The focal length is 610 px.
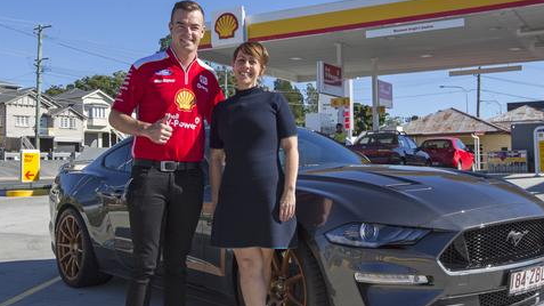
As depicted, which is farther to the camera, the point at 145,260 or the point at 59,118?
the point at 59,118

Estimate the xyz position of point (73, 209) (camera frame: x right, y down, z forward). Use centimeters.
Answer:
(-175, 50, 540)

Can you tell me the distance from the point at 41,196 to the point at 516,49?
66.3ft

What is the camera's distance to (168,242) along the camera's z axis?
3384 mm

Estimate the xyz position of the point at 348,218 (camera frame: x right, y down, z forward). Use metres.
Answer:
(0.40, 0.34, 3.22)

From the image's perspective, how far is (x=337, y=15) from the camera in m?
21.0

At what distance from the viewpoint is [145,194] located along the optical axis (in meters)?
3.22

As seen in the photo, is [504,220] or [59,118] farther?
[59,118]

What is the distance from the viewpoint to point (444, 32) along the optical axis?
2153 centimetres

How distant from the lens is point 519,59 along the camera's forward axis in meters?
29.4

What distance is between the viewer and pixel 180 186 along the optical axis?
3.31 meters

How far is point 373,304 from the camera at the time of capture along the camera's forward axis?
3086 millimetres

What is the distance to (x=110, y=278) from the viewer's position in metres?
5.62

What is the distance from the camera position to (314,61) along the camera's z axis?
28.8 m

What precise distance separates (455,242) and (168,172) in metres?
1.54

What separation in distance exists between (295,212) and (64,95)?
7823 cm

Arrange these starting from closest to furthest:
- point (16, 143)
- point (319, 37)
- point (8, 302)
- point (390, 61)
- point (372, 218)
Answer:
point (372, 218), point (8, 302), point (319, 37), point (390, 61), point (16, 143)

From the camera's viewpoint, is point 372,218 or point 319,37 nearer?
point 372,218

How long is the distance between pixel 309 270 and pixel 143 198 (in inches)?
38.0

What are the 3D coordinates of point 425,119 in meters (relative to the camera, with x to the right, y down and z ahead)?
(13.72, -3.00, 54.52)

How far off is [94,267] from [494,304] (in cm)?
336

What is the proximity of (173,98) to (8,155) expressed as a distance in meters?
48.1

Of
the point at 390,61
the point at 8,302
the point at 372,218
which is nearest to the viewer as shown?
the point at 372,218
